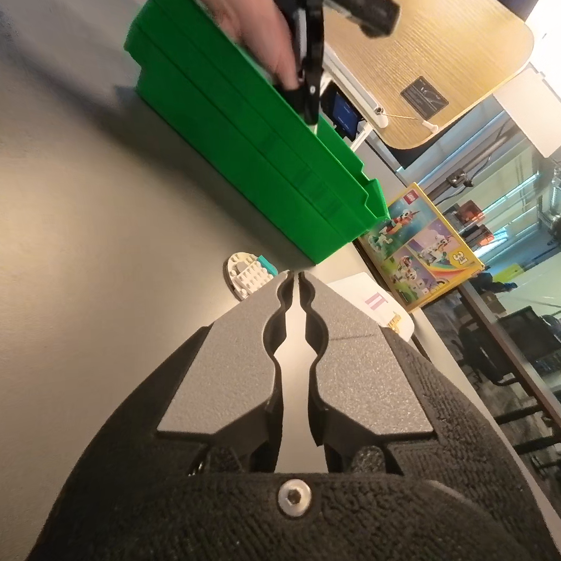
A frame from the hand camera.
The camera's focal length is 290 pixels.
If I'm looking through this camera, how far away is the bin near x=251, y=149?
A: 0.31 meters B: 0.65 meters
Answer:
A
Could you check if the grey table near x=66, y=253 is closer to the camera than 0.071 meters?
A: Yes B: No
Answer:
B
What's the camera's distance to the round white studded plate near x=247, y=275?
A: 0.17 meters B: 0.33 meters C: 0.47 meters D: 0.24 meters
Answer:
D
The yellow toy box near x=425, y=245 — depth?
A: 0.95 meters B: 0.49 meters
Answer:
B
